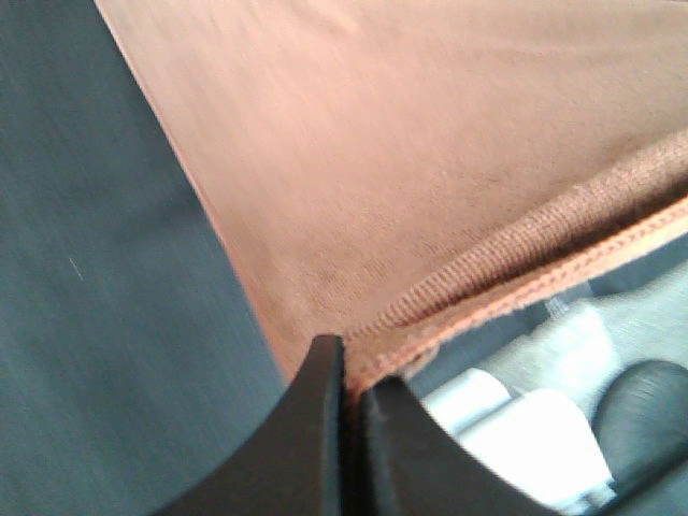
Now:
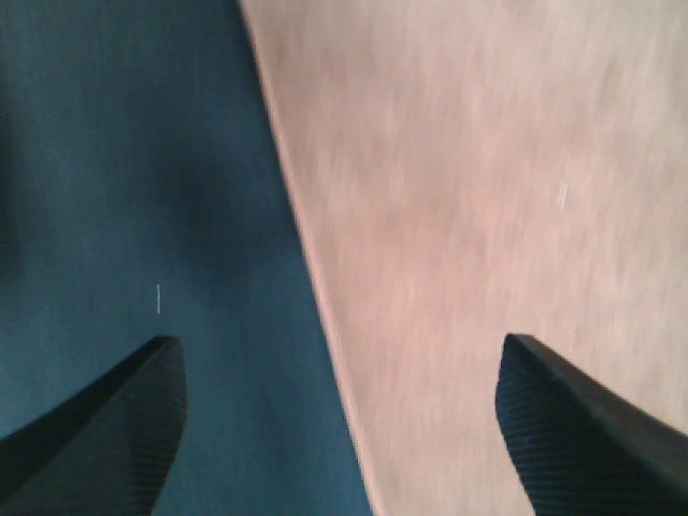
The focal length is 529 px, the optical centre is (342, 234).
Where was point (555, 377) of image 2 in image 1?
on the gripper
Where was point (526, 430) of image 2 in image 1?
on the gripper
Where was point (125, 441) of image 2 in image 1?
on the gripper
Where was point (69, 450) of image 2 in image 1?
on the gripper
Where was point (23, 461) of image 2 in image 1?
on the gripper
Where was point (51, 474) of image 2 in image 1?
on the gripper
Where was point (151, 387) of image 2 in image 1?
on the gripper
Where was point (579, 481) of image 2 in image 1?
on the gripper
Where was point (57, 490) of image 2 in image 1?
on the gripper
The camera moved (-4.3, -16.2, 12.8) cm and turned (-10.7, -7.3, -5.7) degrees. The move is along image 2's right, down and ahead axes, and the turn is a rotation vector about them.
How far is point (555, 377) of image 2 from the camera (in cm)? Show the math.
Same point in image 1: it moves with the camera, so can't triangulate
Depth ≈ 9.6 cm
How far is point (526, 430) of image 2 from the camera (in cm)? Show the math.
Same point in image 1: it moves with the camera, so can't triangulate
Depth ≈ 10.6 cm
